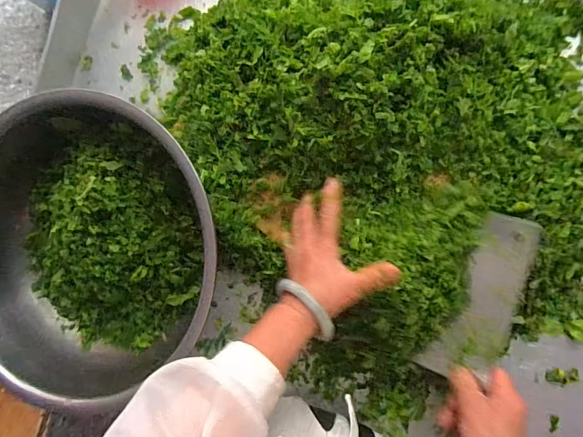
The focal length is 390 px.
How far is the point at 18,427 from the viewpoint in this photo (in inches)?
33.28

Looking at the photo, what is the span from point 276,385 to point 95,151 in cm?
35.4

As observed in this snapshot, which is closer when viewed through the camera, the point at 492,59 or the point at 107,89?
the point at 492,59

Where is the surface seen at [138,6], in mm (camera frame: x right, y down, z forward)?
(-229, -317, 572)

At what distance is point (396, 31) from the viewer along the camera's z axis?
402 millimetres

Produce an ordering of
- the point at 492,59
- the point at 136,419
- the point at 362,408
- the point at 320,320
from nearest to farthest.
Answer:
the point at 136,419
the point at 320,320
the point at 492,59
the point at 362,408

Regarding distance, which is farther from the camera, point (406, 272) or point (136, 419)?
point (406, 272)

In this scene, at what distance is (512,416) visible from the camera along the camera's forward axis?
15.35 inches

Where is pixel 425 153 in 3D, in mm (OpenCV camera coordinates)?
(152, -74, 456)

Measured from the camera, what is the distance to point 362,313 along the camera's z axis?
0.441 metres

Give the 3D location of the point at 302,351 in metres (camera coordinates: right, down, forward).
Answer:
(0.014, 0.178, 0.528)

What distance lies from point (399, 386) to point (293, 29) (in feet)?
1.471

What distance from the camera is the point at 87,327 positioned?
21.59 inches

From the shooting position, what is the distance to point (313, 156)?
0.459m

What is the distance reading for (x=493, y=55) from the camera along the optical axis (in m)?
0.447

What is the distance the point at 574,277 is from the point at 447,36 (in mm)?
313

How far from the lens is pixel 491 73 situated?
0.457 meters

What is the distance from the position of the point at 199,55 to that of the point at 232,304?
1.110ft

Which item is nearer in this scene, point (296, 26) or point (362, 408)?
point (296, 26)

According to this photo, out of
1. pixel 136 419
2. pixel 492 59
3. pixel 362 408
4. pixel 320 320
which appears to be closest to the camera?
pixel 136 419

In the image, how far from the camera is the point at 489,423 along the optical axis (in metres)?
0.391

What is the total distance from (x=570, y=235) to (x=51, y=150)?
65.9 centimetres

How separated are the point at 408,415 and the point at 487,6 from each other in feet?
1.602
